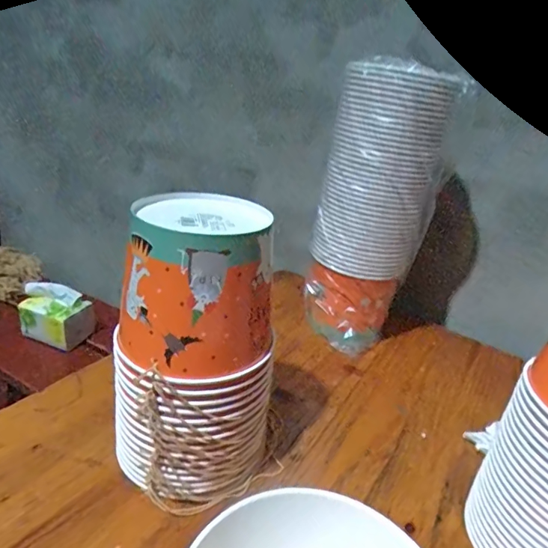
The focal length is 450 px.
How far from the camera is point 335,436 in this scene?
561mm

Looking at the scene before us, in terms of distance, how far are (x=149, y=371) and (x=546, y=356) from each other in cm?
35.0

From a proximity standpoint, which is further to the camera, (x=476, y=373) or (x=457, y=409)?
(x=476, y=373)

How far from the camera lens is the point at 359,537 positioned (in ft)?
0.91

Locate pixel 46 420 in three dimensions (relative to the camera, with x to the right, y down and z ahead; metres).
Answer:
(-0.263, 0.169, 0.513)

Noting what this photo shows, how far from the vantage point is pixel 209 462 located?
440 millimetres

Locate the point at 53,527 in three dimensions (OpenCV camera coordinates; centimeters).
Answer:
(-20.2, 23.2, 40.8)

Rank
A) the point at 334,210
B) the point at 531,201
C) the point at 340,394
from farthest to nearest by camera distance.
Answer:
1. the point at 531,201
2. the point at 334,210
3. the point at 340,394

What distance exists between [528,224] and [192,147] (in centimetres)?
64.8

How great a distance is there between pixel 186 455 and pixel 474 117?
2.249 ft

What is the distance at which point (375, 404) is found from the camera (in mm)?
622

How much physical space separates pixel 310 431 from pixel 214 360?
0.745 feet

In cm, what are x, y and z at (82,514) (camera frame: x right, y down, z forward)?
(-18.1, 22.8, 42.2)

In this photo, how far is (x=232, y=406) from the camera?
423mm

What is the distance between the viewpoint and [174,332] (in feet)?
1.24

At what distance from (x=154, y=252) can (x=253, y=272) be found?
0.09 m

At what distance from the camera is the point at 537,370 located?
1.318ft

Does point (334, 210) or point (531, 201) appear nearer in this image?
point (334, 210)

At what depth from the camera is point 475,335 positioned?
87.2 cm

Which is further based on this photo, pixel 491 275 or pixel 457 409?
pixel 491 275

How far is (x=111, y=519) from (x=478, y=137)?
2.521 feet

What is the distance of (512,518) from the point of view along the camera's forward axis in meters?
0.41

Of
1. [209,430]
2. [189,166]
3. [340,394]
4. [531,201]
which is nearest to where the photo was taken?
[209,430]
